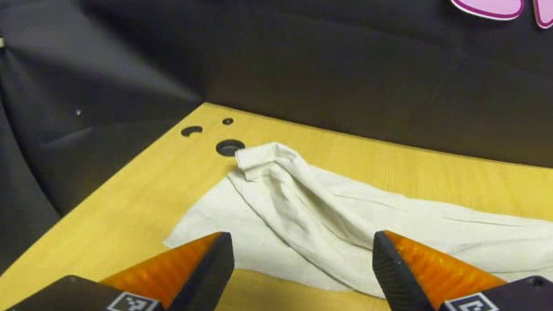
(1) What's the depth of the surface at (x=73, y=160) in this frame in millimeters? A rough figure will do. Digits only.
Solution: 627
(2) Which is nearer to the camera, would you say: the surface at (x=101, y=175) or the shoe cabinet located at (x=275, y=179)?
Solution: Not visible.
